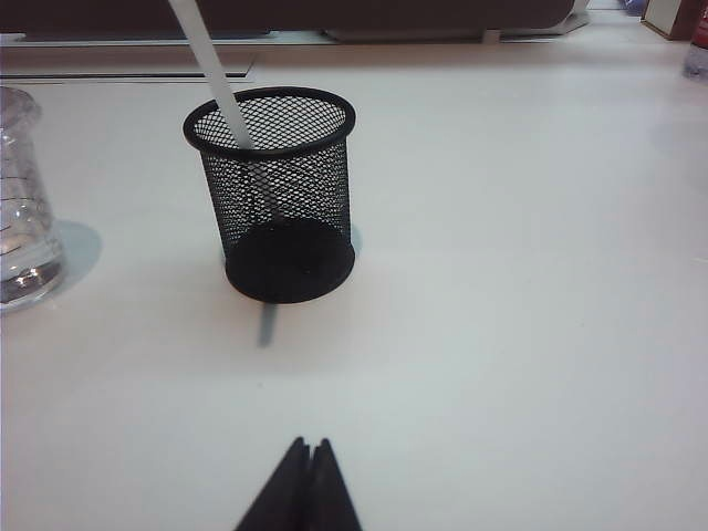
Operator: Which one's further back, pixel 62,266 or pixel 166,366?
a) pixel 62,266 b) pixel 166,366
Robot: a
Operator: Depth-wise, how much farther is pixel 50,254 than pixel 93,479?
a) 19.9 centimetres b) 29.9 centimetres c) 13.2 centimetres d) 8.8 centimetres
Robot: d
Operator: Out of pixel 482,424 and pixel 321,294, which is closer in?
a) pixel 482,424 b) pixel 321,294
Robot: a
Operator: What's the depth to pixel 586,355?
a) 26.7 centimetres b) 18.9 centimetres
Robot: a
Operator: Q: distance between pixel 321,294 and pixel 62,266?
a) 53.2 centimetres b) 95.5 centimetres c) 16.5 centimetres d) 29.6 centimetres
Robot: c
